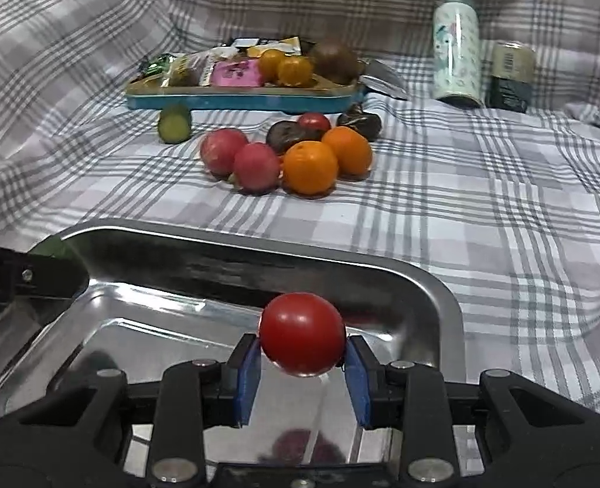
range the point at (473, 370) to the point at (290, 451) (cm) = 9.8
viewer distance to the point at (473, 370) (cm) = 20.2
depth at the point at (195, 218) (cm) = 29.8
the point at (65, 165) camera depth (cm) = 36.9
